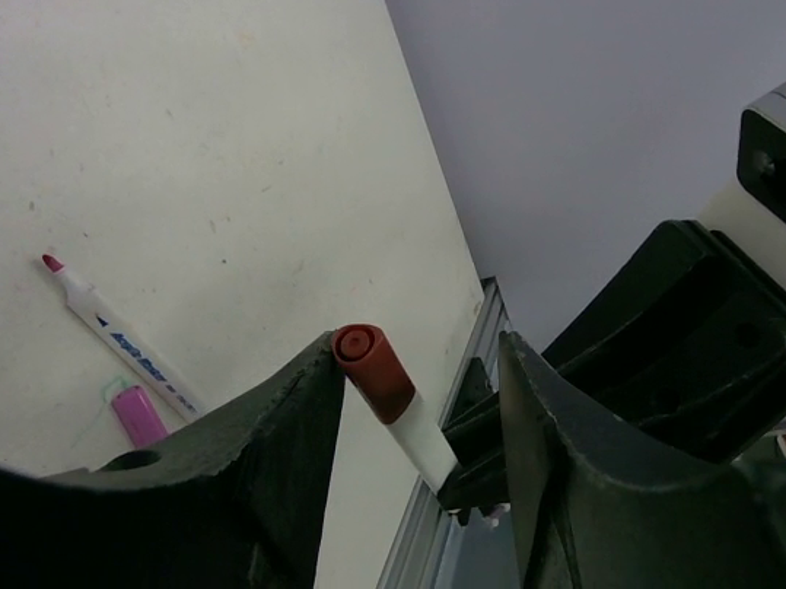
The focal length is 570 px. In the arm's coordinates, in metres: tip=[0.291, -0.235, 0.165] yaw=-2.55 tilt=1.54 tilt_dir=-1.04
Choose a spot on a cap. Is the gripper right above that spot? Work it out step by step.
Cap: at (371, 371)
Where the gripper would land: (16, 429)
Offset right in the picture: about -0.013 m (as if seen from straight overhead; perspective puts the point's pixel right of the landing spot)
Offset up in the picture: about -0.014 m (as if seen from straight overhead; perspective puts the point's pixel above the landing spot)
Picture right, in the arm's axes = (cos(yaw), sin(yaw)) = (cos(-2.55), sin(-2.55)) = (-0.830, -0.558)
Picture up, in the arm's axes = (-sin(yaw), cos(yaw)) = (0.558, -0.830)
Move = offset right * picture right + offset up * picture up = -0.013 * (-0.830, -0.558) + (-0.014) * (0.558, -0.830) = (0.003, 0.019) m
Goal = tip + move = (0.291, -0.235) + (0.003, 0.019) = (0.294, -0.216) m
Distance to move = sqrt(0.003^2 + 0.019^2) = 0.019 m
Lined up (within 0.02 m)? 0.019 < 0.02, so yes
